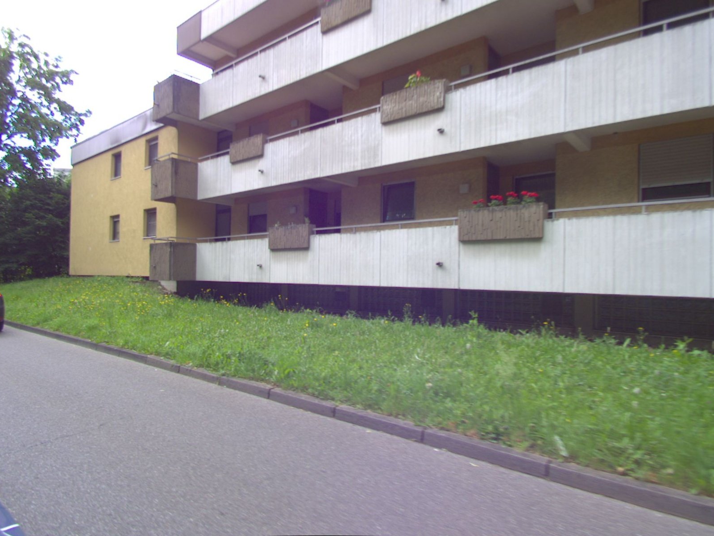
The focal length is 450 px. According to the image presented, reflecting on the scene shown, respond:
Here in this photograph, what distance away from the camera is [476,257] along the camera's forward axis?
8841 millimetres

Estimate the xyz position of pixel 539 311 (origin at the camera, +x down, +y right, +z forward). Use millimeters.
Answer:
(897, 3906, 9894)

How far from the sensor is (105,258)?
63.6 ft

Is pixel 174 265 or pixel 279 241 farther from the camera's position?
pixel 174 265

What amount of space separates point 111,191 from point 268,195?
9.05 metres

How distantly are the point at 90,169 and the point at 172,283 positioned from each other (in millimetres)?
9371

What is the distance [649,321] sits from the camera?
8.60m

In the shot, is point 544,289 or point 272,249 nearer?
point 544,289

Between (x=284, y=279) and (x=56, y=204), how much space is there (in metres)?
19.8

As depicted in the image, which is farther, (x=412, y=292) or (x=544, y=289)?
(x=412, y=292)

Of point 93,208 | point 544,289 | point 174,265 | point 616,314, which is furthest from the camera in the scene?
point 93,208

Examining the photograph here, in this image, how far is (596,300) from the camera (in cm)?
904

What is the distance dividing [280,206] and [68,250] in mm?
16665

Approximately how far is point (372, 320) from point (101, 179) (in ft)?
52.6

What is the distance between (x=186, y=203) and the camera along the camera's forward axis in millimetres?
16038

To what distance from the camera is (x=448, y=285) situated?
30.2 ft

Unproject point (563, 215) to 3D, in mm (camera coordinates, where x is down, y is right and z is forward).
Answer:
(-1034, 4159, 9325)

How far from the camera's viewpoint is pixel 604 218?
24.8 feet

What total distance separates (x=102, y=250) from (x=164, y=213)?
5667mm

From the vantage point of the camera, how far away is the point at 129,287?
15867mm

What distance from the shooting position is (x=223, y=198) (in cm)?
1580

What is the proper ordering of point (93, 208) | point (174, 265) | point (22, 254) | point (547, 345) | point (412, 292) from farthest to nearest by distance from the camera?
point (22, 254) → point (93, 208) → point (174, 265) → point (412, 292) → point (547, 345)

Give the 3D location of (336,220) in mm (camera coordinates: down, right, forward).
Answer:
(-1526, -692, 14735)
